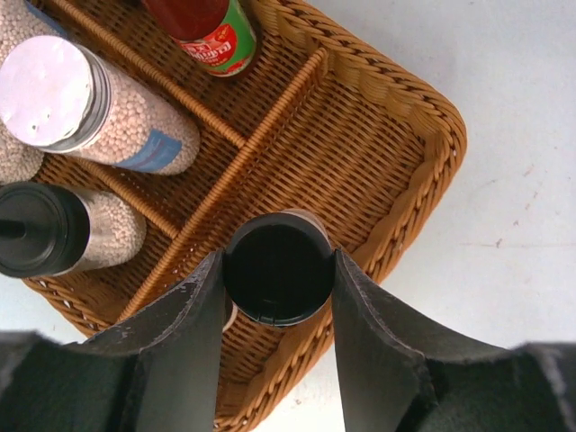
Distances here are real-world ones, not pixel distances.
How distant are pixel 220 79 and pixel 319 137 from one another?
0.098 metres

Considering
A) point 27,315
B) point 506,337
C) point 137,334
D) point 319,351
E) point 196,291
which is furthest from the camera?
point 27,315

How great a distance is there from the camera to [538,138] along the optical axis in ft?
1.012

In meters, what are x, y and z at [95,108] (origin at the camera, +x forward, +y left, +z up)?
(0.195, 0.098, 0.055)

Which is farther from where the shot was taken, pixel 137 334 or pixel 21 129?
pixel 21 129

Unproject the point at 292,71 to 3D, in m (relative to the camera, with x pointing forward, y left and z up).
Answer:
(0.330, -0.004, 0.123)

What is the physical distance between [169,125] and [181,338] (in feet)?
0.758

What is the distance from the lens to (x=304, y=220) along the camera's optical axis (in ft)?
0.447

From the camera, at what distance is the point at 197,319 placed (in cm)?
8.4

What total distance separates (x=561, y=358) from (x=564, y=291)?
1.107ft

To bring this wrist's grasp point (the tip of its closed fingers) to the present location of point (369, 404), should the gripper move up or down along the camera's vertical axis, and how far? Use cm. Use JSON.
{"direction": "down", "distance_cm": 2.3}

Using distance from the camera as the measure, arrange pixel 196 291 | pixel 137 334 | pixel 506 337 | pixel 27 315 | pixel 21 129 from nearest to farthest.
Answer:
1. pixel 137 334
2. pixel 196 291
3. pixel 21 129
4. pixel 506 337
5. pixel 27 315

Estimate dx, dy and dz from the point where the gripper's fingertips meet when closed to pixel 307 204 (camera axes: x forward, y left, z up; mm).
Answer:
(176, -19, 26)

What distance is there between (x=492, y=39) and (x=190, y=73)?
0.836 ft

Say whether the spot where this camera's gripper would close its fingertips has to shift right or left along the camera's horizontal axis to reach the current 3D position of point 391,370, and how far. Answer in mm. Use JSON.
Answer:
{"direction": "right", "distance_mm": 21}

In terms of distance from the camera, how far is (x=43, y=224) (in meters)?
0.236

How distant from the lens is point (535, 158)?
30.9 centimetres

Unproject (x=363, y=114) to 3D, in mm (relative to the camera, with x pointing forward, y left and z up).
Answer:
(322, -62, 84)

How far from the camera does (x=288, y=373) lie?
277 mm

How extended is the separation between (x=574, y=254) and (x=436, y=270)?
10.6cm

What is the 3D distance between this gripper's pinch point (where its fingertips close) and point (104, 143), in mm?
140

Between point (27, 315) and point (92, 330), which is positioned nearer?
point (92, 330)

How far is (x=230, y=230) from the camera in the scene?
13.28 inches

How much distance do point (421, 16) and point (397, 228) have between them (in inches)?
7.32

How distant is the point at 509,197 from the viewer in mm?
311

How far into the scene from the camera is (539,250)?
0.308 metres
